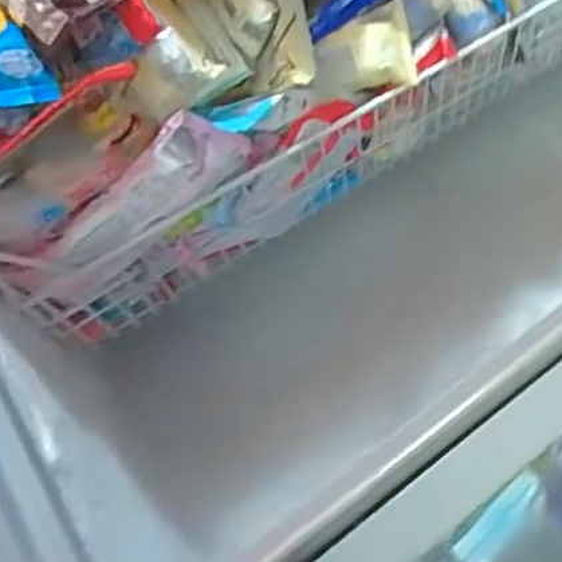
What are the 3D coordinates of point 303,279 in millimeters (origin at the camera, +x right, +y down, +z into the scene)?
(34, -4, 1082)

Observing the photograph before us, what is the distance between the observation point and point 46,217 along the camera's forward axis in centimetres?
59.6

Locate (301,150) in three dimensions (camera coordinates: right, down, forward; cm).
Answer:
(1.7, -11.5, 66.7)

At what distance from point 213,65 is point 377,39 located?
152 millimetres

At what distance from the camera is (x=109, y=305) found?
0.699 m

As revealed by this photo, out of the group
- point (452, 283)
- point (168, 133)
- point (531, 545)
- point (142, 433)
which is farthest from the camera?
point (142, 433)

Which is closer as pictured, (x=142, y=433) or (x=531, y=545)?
(x=531, y=545)

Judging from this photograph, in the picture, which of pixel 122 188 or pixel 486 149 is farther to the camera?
pixel 486 149

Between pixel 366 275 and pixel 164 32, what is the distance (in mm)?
553

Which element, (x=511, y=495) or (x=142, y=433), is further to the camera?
(x=142, y=433)

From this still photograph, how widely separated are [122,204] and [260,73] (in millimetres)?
154

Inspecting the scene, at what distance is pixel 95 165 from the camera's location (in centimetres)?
58.2

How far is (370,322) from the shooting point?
108.2 centimetres

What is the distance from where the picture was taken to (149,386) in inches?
44.87

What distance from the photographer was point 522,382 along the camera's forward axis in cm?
40.8

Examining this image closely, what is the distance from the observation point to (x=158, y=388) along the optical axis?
1.138 meters

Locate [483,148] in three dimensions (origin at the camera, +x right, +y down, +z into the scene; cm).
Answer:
(25.8, -16.8, 93.2)

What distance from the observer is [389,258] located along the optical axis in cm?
104.6

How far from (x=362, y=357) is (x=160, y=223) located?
20.85 inches

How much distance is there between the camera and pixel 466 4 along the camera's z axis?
2.324ft

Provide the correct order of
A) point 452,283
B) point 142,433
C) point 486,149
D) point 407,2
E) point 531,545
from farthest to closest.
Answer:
point 142,433 → point 452,283 → point 486,149 → point 407,2 → point 531,545

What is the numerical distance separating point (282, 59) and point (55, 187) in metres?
0.193

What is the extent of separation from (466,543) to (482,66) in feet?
1.435
